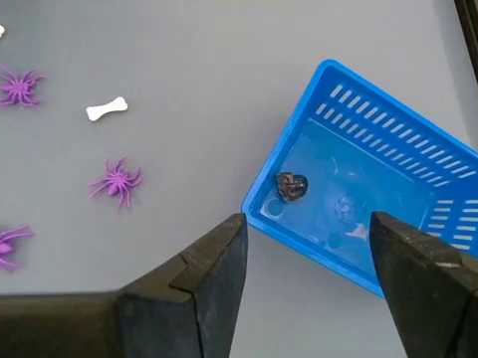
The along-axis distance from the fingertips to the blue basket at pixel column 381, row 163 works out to 150 mm.
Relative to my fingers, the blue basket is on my right.
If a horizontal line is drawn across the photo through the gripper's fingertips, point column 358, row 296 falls below it.
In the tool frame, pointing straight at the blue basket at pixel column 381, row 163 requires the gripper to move down.
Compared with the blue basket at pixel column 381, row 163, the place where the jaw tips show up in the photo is lower.
